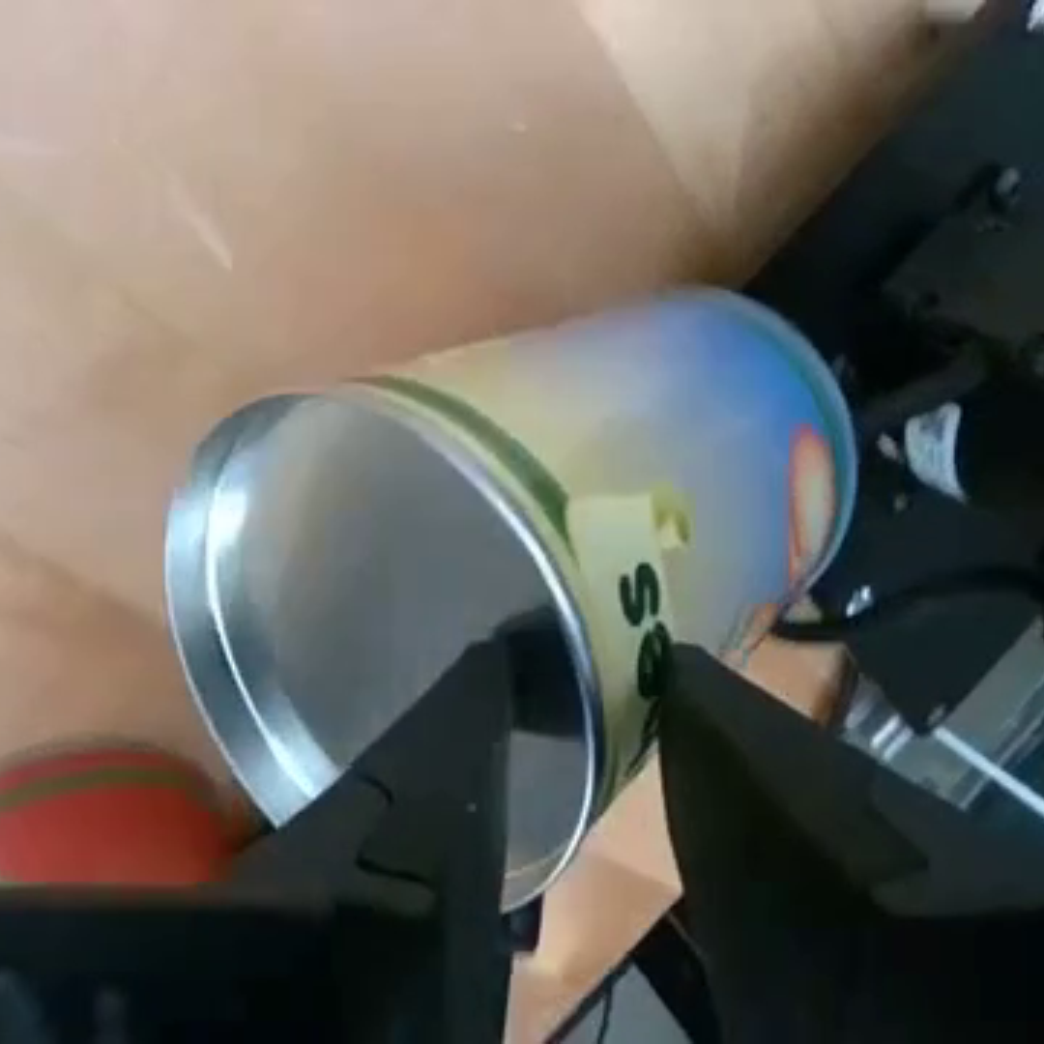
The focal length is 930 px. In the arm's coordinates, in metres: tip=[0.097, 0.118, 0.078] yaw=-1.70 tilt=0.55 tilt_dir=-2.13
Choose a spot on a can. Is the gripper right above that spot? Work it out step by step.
Can: at (590, 474)
Spot straight below the gripper: (596, 679)
Gap right in the picture ≈ 0.004 m
Gap up in the picture ≈ 0.022 m
Picture right, in the arm's axes = (cos(yaw), sin(yaw)) = (cos(-1.70), sin(-1.70)) = (-0.129, -0.992)
Picture up, in the arm's axes = (-sin(yaw), cos(yaw)) = (0.992, -0.129)
Move = gap right · picture right + gap up · picture up = 0.004 · (-0.129, -0.992) + 0.022 · (0.992, -0.129) = (0.021, -0.007) m
New position = tip + move = (0.097, 0.118) + (0.021, -0.007) = (0.118, 0.111) m
Length of the move = √(0.021² + (-0.007)²) = 0.022 m
Lined up (within 0.02 m)? 0.022 ≥ 0.02, so no
